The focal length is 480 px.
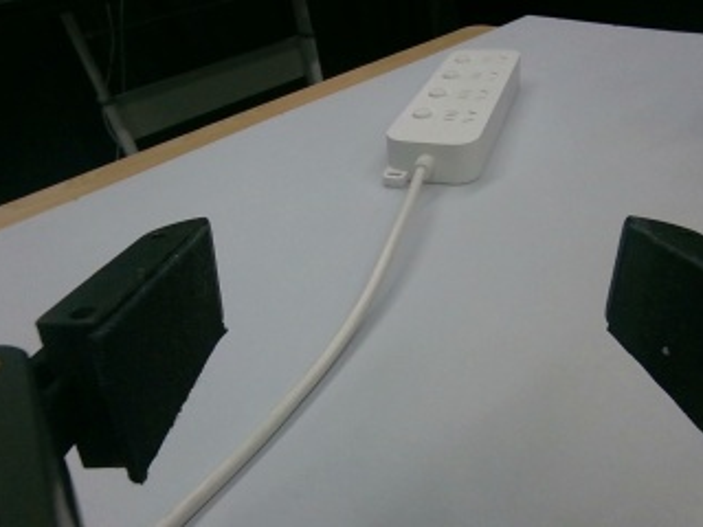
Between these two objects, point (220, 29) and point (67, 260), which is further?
point (220, 29)

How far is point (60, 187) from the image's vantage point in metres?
0.480

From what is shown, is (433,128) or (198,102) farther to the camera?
(198,102)

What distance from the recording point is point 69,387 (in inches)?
2.66

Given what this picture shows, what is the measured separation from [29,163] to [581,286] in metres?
1.849

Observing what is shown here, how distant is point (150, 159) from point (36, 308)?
0.238 meters

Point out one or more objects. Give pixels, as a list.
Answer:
- cord (356,317)

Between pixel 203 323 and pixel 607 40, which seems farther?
pixel 607 40

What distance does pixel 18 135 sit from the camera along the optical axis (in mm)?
1571

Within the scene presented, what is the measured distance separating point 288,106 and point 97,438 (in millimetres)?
529

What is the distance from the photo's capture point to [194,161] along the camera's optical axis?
0.433 meters

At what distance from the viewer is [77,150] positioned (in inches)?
64.61

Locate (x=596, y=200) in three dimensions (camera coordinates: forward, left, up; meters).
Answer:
(0.294, -0.157, 0.040)

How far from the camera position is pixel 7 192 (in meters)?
1.659

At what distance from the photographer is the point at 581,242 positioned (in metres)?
0.266

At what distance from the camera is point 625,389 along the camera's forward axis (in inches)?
7.50

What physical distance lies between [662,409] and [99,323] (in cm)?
20.1

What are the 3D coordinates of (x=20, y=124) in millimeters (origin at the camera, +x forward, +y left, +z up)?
(1553, 1032, 437)
